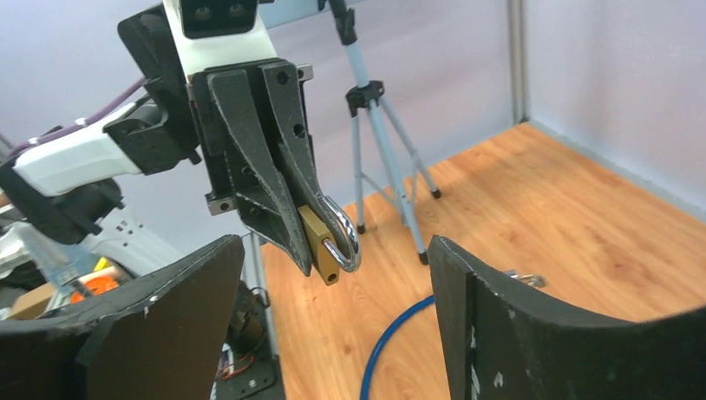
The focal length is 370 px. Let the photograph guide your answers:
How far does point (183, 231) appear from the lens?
0.859 meters

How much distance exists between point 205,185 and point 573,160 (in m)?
0.784

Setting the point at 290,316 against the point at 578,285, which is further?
the point at 290,316

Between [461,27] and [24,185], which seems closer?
[24,185]

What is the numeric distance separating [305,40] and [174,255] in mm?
461

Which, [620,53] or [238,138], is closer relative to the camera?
[238,138]

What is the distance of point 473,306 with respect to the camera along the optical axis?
0.092 meters

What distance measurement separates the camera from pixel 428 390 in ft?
1.714

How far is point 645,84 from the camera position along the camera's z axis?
24.09 inches

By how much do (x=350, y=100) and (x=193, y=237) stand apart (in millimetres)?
540

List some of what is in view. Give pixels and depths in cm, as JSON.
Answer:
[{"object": "tripod", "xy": [385, 159], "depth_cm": 62.5}]

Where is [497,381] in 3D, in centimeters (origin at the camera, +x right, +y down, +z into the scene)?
(3.0, 3.7, 7.7)

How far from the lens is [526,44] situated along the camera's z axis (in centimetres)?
83.7

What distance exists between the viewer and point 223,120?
0.213m

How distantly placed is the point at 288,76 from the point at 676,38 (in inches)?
24.28

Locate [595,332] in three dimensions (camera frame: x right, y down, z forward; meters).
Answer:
(0.030, 0.016, 0.046)

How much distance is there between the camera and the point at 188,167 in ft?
2.567

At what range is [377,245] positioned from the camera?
76.2cm
